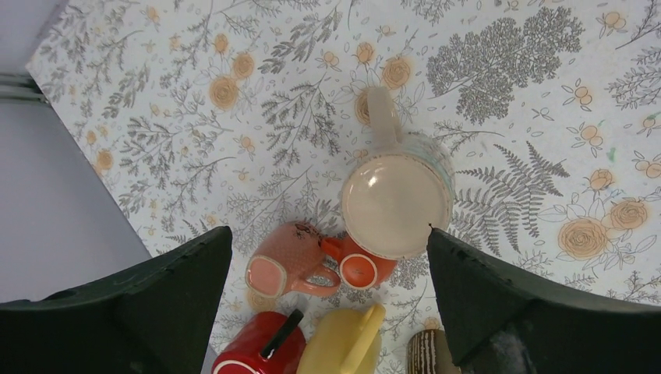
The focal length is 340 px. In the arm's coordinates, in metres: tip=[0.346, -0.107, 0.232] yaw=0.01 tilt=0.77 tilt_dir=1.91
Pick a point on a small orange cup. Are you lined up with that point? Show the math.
Small orange cup: pixel (362, 269)
Where the gripper would land if it went straight down: (364, 200)
Error right in the picture: about -0.019 m
Error up in the picture: about -0.084 m
Picture right, in the arm's axes = (cos(yaw), sin(yaw)) = (cos(0.01), sin(0.01)) = (1.000, 0.010)
Picture up, in the arm's axes = (-sin(yaw), cos(yaw)) = (-0.010, 1.000)
Move = error right * picture right + error up * picture up = -0.019 * (1.000, 0.010) + (-0.084) * (-0.010, 1.000) = (-0.018, -0.084) m
Target = tip + move = (0.346, -0.107) + (-0.018, -0.084) = (0.328, -0.191) m
Length of the move = sqrt((-0.018)^2 + (-0.084)^2) = 0.086 m
Lined up (within 0.02 m)? 0.086 >= 0.02, so no
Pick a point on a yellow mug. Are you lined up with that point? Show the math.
Yellow mug: pixel (344, 343)
Where the gripper would land if it went straight down: (364, 200)
Error right in the picture: about -0.036 m
Error up in the picture: about -0.165 m
Picture right, in the arm's axes = (cos(yaw), sin(yaw)) = (cos(0.01), sin(0.01)) = (1.000, 0.010)
Picture up, in the arm's axes = (-sin(yaw), cos(yaw)) = (-0.010, 1.000)
Move = error right * picture right + error up * picture up = -0.036 * (1.000, 0.010) + (-0.165) * (-0.010, 1.000) = (-0.034, -0.165) m
Target = tip + move = (0.346, -0.107) + (-0.034, -0.165) = (0.312, -0.272) m
Length of the move = sqrt((-0.034)^2 + (-0.165)^2) = 0.168 m
Lined up (within 0.02 m)? 0.168 >= 0.02, so no
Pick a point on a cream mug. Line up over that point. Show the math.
Cream mug: pixel (397, 203)
Where the gripper would land if it went straight down: (364, 200)
Error right in the picture: about 0.021 m
Error up in the picture: about -0.001 m
Picture right, in the arm's axes = (cos(yaw), sin(yaw)) = (cos(0.01), sin(0.01)) = (1.000, 0.010)
Picture up, in the arm's axes = (-sin(yaw), cos(yaw)) = (-0.010, 1.000)
Move = error right * picture right + error up * picture up = 0.021 * (1.000, 0.010) + (-0.001) * (-0.010, 1.000) = (0.021, -0.001) m
Target = tip + move = (0.346, -0.107) + (0.021, -0.001) = (0.367, -0.108) m
Length of the move = sqrt(0.021^2 + (-0.001)^2) = 0.021 m
Lined up before moving (within 0.02 m)? 0.021 >= 0.02, so no
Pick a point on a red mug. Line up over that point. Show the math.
Red mug: pixel (262, 346)
Where the gripper would land if it went straight down: (364, 200)
Error right in the picture: about -0.129 m
Error up in the picture: about -0.185 m
Picture right, in the arm's axes = (cos(yaw), sin(yaw)) = (cos(0.01), sin(0.01)) = (1.000, 0.010)
Picture up, in the arm's axes = (-sin(yaw), cos(yaw)) = (-0.010, 1.000)
Move = error right * picture right + error up * picture up = -0.129 * (1.000, 0.010) + (-0.185) * (-0.010, 1.000) = (-0.127, -0.186) m
Target = tip + move = (0.346, -0.107) + (-0.127, -0.186) = (0.219, -0.293) m
Length of the move = sqrt((-0.127)^2 + (-0.186)^2) = 0.225 m
Lined up before moving (within 0.02 m)? 0.225 >= 0.02, so no
